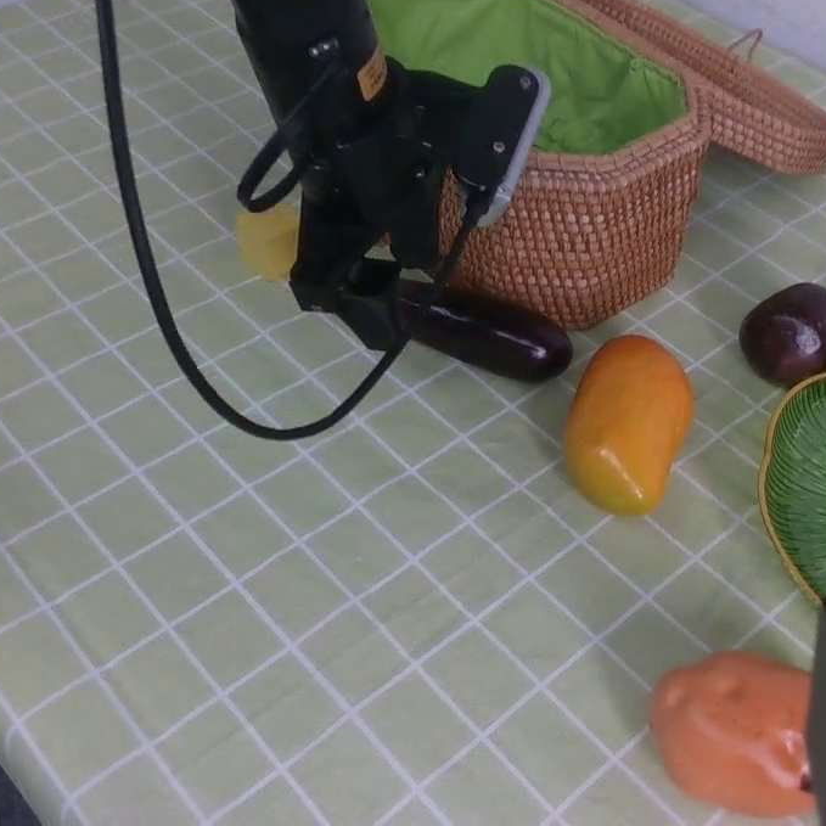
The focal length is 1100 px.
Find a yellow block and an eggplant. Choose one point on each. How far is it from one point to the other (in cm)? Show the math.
Yellow block: pixel (265, 231), depth ≈ 71.9 cm
Eggplant: pixel (796, 331), depth ≈ 65.4 cm
Difference across the image ≈ 33.2 cm
Depth difference = 71.9 − 65.4 = 6.5 cm
Total distance = √(difference across the image² + depth difference²) = √(33.2² + 6.5²) = 33.8 cm
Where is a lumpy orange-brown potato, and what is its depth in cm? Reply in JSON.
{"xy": [730, 702], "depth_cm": 47.3}
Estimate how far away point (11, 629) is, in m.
0.542
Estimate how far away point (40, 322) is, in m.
0.692
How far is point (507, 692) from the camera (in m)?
0.533
